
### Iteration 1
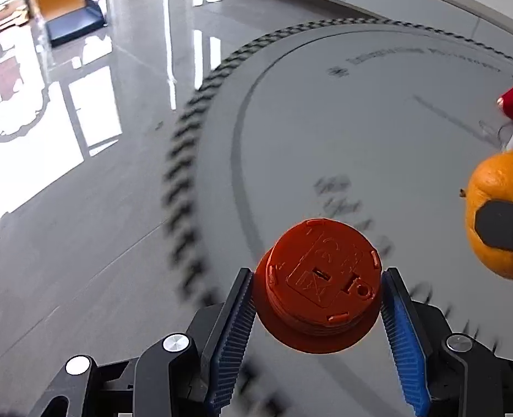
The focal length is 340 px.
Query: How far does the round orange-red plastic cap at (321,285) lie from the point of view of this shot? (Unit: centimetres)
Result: 10.1 centimetres
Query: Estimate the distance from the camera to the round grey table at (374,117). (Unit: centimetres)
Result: 31.9 centimetres

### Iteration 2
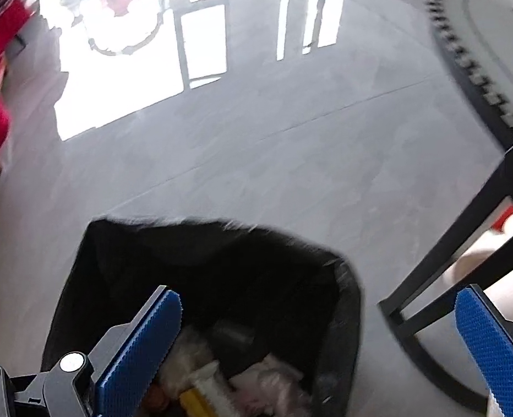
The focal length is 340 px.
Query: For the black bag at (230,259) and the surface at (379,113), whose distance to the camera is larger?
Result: The surface at (379,113)
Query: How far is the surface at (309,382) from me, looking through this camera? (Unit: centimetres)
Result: 43.0 centimetres
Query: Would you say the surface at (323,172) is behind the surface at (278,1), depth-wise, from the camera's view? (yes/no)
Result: No

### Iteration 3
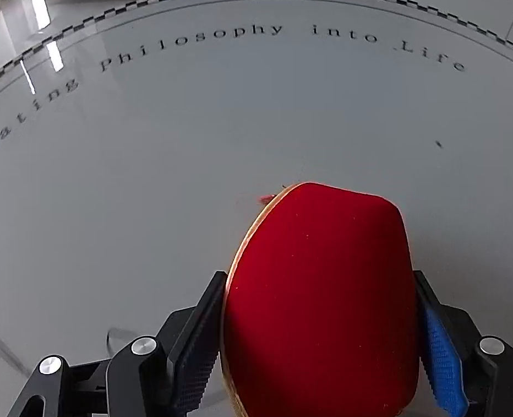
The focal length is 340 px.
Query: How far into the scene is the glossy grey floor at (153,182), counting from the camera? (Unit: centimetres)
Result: 16.7 centimetres
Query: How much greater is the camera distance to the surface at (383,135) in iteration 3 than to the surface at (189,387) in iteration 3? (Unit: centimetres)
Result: 10.6 centimetres
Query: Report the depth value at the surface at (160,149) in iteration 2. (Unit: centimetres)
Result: 75.5 centimetres
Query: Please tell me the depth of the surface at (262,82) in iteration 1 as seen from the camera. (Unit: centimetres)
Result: 34.8 centimetres
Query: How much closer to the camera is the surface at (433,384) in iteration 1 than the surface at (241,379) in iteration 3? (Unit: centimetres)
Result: 2.6 centimetres
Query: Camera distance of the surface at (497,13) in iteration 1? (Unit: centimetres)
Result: 104.5 centimetres
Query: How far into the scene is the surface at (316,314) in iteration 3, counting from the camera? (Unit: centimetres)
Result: 8.6 centimetres
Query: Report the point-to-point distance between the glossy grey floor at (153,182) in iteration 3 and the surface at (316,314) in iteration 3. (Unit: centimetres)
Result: 11.2 centimetres
